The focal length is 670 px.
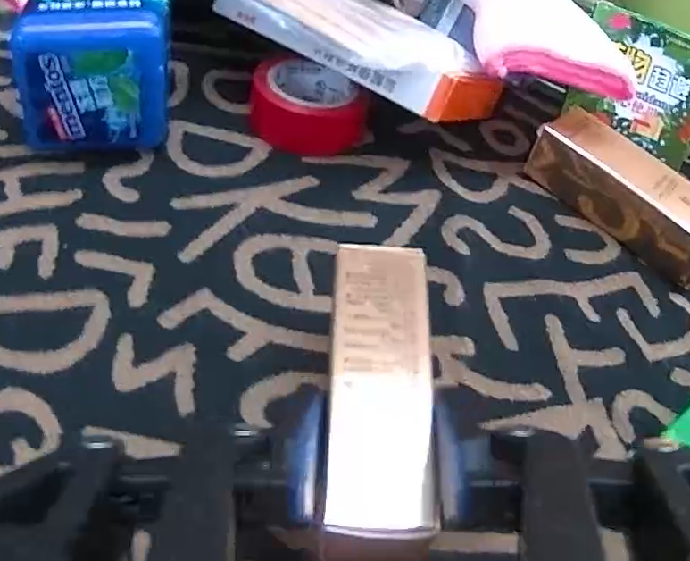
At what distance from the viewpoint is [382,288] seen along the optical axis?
142 millimetres

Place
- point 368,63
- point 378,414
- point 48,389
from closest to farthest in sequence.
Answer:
point 378,414 → point 48,389 → point 368,63

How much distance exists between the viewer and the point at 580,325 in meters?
0.213

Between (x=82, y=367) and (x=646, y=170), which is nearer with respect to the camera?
(x=82, y=367)

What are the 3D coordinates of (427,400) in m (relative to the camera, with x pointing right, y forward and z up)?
(0.015, 0.123, -0.022)

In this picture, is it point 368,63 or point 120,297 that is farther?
point 368,63

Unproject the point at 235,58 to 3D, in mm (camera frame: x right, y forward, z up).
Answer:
(-50, 282, 98)

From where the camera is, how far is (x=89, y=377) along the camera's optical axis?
0.570ft

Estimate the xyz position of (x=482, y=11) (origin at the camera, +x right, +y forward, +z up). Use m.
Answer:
(0.053, 0.240, 0.104)

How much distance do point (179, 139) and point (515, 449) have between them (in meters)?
0.188

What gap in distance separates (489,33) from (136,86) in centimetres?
12.8

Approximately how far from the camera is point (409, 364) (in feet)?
0.422

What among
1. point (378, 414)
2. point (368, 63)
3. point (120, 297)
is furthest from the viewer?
point (368, 63)

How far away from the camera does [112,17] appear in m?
0.197

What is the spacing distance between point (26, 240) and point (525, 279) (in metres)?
0.168

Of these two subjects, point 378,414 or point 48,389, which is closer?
point 378,414

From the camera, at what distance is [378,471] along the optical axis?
110 millimetres

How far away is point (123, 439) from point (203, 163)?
111 mm

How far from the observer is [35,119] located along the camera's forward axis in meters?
0.212

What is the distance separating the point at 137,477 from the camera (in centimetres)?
9.1

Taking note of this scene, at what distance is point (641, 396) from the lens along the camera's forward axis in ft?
0.643

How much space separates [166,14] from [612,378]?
0.193m

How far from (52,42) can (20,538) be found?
174 mm
